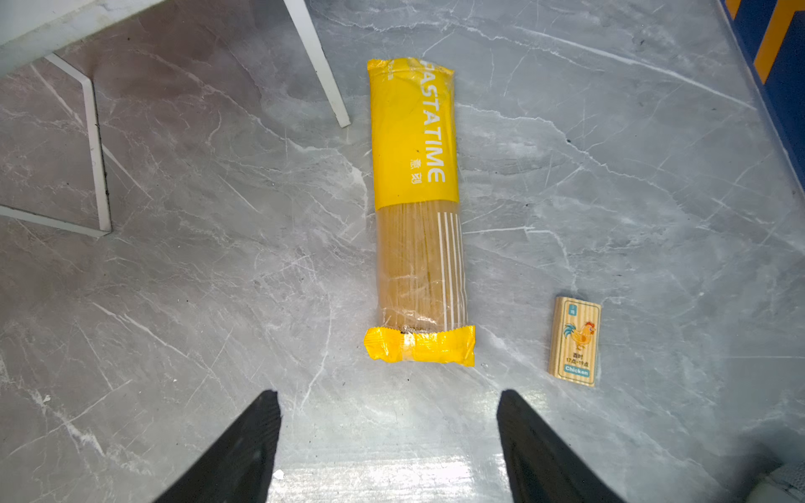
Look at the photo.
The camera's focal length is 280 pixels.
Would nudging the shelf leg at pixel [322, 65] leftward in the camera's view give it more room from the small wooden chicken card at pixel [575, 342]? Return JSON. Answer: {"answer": "yes"}
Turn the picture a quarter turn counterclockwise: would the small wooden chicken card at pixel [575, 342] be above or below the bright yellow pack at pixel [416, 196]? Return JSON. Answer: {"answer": "above"}
